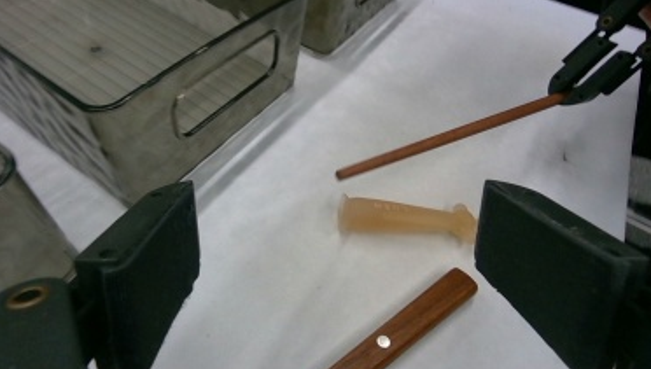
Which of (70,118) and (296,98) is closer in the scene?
(70,118)

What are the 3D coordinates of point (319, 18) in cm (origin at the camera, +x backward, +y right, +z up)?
(-28.6, -0.5, 12.7)

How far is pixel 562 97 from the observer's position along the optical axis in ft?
0.783

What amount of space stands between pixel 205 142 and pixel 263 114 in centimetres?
5.6

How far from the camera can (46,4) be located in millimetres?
285

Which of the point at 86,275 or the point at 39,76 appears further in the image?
the point at 39,76

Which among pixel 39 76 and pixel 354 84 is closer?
pixel 39 76

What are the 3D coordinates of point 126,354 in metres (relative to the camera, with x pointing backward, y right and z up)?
(-0.066, -0.035, -0.030)

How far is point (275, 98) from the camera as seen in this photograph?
265mm

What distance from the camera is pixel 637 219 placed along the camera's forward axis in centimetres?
114.2

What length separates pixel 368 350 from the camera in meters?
0.171

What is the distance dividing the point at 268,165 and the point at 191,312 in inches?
3.81

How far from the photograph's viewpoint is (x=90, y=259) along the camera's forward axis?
0.062m

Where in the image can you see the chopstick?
[443, 139]

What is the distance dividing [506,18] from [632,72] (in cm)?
21.5

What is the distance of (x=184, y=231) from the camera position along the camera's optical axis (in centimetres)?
8.8

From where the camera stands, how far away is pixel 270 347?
0.174 m

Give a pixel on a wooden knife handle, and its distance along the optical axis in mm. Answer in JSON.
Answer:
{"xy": [401, 333], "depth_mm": 178}

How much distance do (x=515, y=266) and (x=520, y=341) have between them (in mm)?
139
